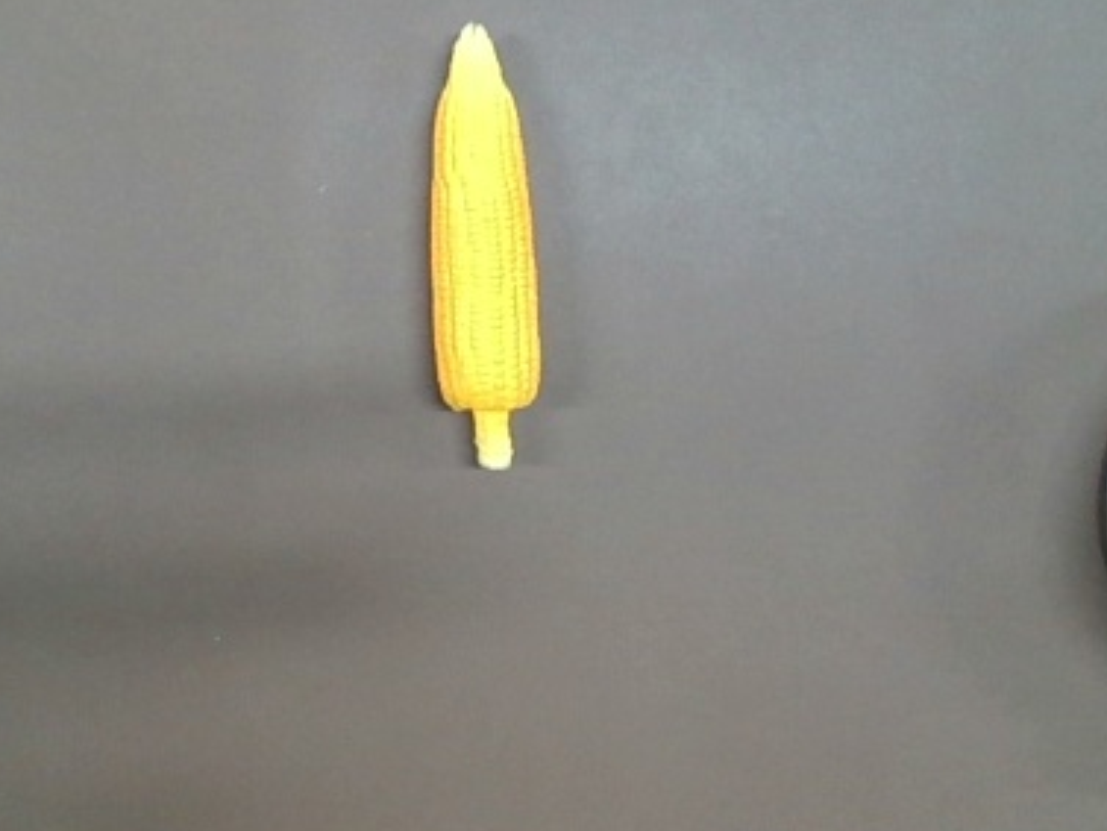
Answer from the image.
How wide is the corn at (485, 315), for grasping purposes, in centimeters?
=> ~4.6 centimeters
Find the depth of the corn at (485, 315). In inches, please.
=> ~20.7 inches
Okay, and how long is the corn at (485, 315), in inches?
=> ~8.2 inches
